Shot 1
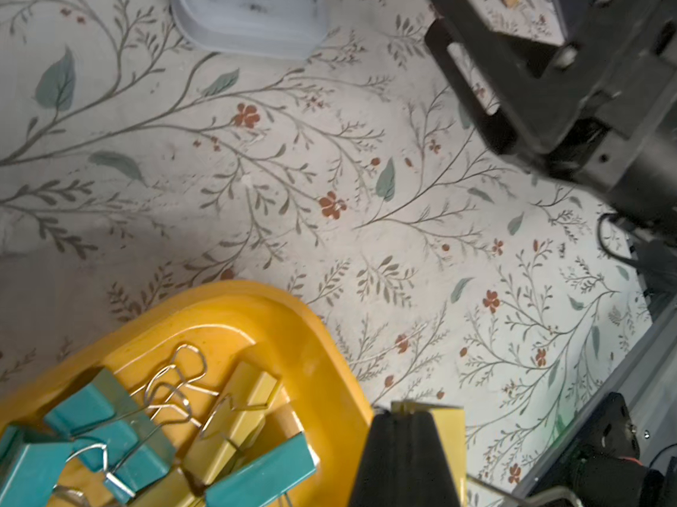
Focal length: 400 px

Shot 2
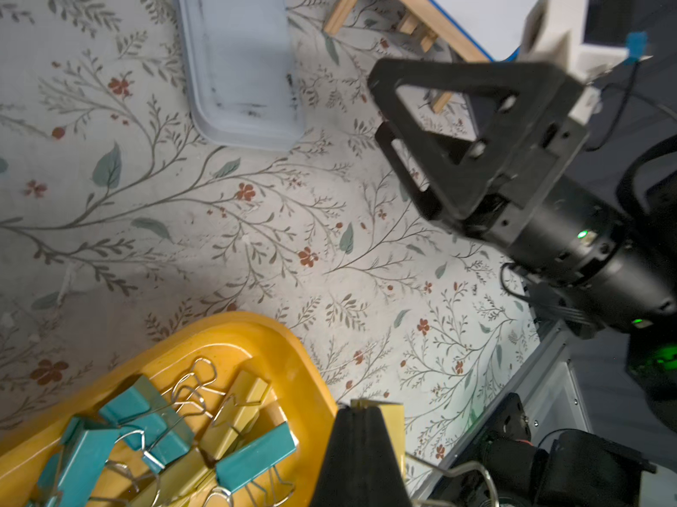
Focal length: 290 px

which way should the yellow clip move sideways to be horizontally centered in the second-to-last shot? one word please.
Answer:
Right
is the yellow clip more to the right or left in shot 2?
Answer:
Left
